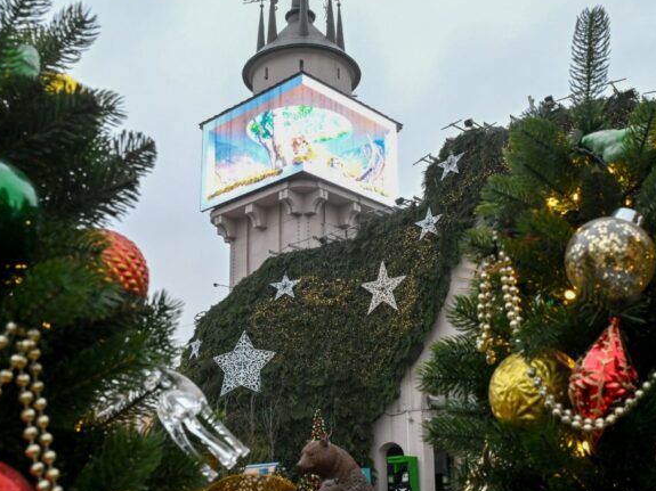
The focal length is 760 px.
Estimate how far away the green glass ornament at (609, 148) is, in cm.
223.4
